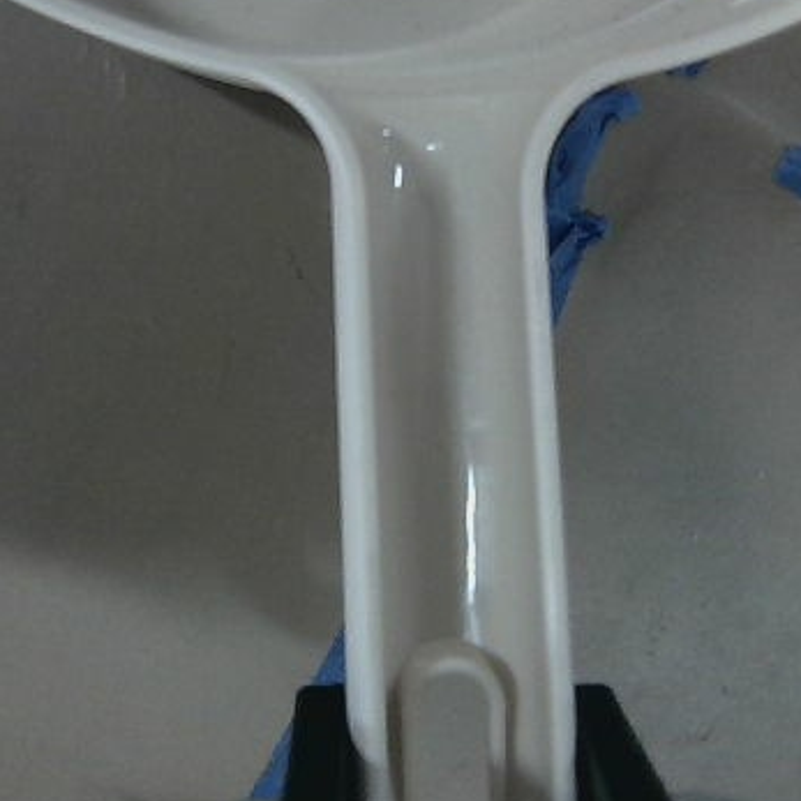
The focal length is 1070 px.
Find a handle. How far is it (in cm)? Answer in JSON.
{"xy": [448, 451], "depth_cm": 15.1}
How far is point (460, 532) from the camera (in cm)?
14.9
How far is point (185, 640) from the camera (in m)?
0.227
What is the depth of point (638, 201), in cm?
22.8
